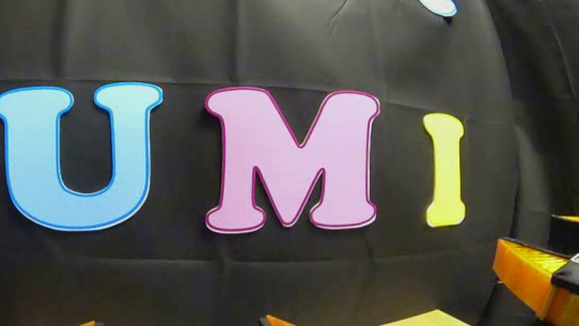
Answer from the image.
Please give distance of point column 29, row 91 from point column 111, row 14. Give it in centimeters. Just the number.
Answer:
24.5
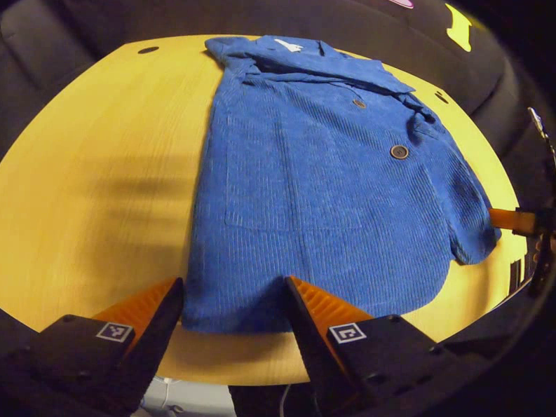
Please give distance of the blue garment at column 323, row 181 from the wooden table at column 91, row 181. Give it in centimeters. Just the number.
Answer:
23.5
